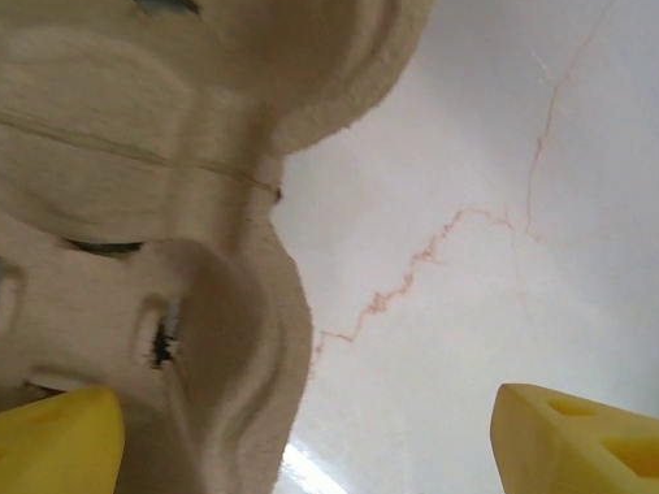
Estimate the extra distance from the camera to the bare counter seen at [558, 172] compared with the spot at pixel [291, 391]. A rough figure will do. 6 centimetres.
From the camera, how far is the brown pulp carrier seen at [77, 172]? A rough figure will do. 9 centimetres.
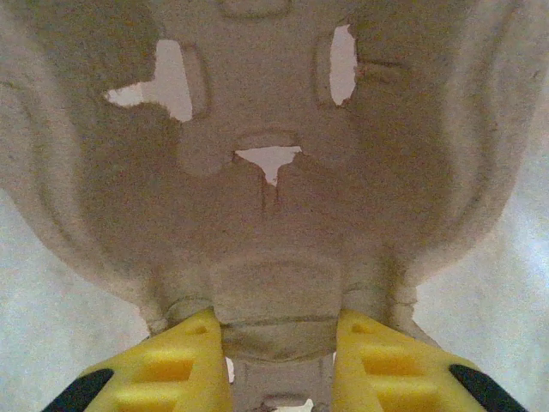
Estimate the extra distance from the camera to the spot at pixel [350, 315] compared with the spot at pixel [352, 358]. A rough figure will do. 2 centimetres.
From the camera, how far is the spot at pixel [380, 365]? A rough figure will do. 7 centimetres.
